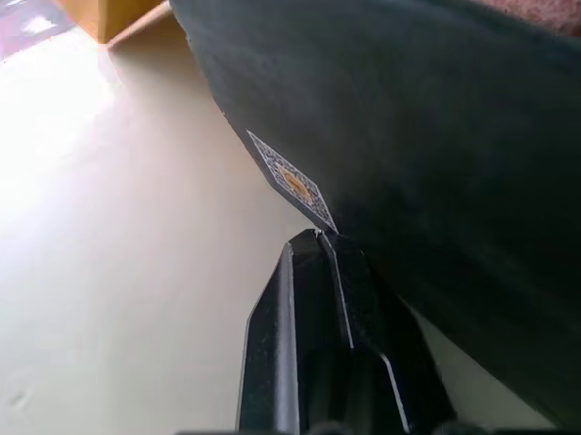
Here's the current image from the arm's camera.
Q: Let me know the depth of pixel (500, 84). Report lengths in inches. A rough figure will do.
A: 2in
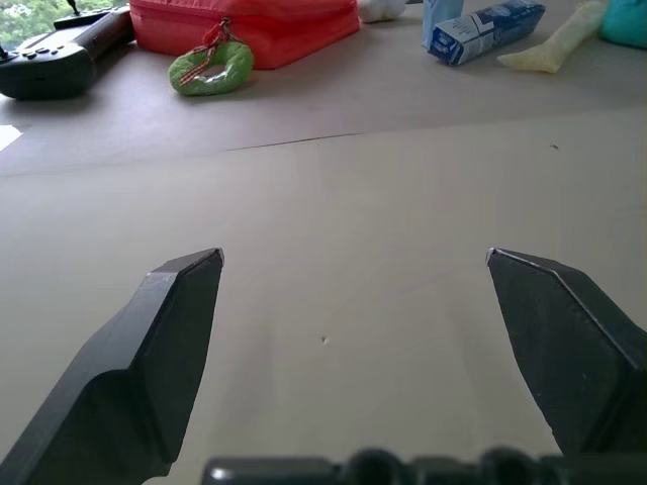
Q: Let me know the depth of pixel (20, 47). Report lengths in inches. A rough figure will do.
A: 12in
